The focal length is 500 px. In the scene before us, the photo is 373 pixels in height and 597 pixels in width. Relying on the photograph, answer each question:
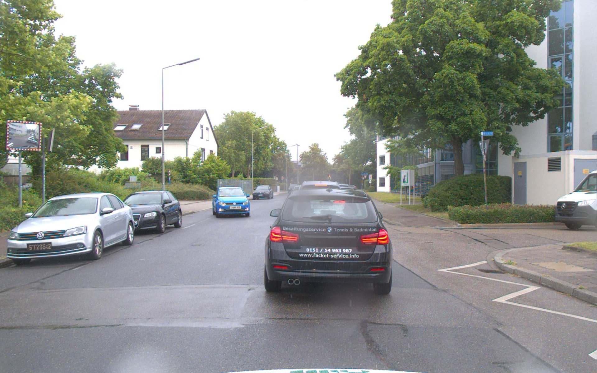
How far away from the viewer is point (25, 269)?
10.2 meters

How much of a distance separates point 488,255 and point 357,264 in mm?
6759

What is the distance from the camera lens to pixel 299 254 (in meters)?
6.25

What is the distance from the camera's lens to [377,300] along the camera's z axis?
6.19 metres

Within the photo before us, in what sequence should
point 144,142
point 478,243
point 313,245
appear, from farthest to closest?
point 144,142
point 478,243
point 313,245

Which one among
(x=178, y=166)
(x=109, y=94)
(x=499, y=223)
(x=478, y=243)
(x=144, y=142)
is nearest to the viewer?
(x=478, y=243)

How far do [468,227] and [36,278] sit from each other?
52.3 ft

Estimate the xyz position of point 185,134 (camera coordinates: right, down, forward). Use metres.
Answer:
(-13.29, -5.24, 56.58)

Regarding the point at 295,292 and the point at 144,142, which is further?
the point at 144,142

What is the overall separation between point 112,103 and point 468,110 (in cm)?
1886

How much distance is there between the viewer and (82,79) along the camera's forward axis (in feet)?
85.9

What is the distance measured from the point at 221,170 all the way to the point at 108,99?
25.8m

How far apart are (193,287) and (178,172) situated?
45.5 m

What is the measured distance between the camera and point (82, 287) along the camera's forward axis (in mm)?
7847

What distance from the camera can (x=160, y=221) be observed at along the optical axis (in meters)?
16.6

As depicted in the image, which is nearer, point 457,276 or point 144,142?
point 457,276

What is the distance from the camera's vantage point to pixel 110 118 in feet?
90.8

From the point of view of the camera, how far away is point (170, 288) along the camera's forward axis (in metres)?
7.47

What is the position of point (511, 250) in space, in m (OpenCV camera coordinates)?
(5.34, 1.63, 12.91)

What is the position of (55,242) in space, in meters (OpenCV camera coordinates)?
(-5.00, 1.13, 10.14)

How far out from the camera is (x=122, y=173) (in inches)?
1814

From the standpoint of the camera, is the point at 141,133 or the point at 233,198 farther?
the point at 141,133

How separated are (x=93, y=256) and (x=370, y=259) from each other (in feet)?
23.3
